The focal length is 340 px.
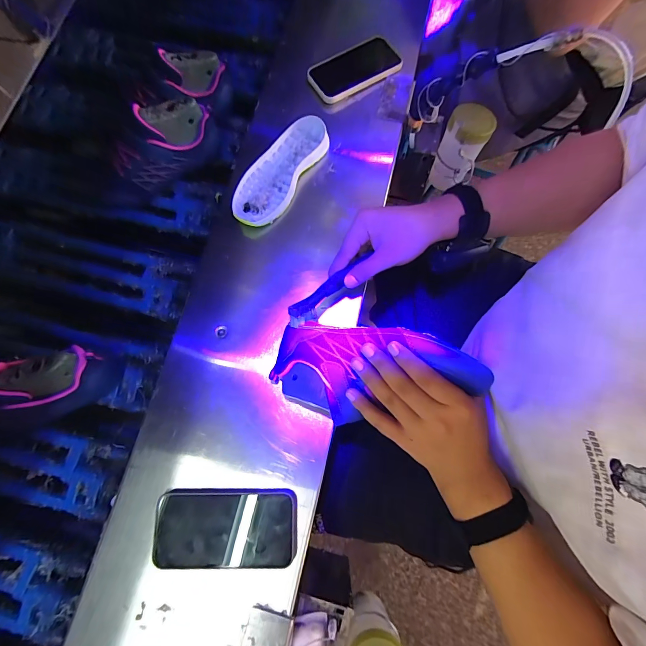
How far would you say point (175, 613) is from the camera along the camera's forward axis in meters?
0.383

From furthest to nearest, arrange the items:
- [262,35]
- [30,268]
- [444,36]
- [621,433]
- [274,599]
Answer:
[444,36] → [262,35] → [30,268] → [274,599] → [621,433]

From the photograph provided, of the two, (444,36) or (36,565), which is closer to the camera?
(36,565)

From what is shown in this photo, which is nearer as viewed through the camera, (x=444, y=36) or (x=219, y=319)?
(x=219, y=319)

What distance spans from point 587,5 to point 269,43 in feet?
1.760

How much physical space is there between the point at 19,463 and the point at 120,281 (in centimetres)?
28.9

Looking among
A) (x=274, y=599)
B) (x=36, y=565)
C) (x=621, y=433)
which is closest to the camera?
(x=621, y=433)

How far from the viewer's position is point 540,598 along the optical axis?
0.922 feet

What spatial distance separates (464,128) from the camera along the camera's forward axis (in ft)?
1.816

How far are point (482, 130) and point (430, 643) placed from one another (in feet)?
4.512

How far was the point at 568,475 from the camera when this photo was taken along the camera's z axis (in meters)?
0.268

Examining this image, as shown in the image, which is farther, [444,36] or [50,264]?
[444,36]

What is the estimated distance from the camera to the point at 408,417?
310mm

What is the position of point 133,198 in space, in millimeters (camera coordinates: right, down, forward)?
(-307, -202, 543)

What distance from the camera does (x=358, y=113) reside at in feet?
1.843

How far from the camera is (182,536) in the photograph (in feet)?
1.290

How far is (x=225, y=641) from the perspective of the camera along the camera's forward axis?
37.7cm

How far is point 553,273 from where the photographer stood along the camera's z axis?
332 millimetres

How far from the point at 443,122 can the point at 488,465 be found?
564 millimetres

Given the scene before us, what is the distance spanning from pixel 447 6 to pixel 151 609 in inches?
49.72

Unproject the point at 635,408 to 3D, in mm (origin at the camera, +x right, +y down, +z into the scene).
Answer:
(201, 55, 215)

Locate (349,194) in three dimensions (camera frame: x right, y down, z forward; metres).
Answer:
(0.043, -0.207, 0.542)

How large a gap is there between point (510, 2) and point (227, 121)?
595 mm
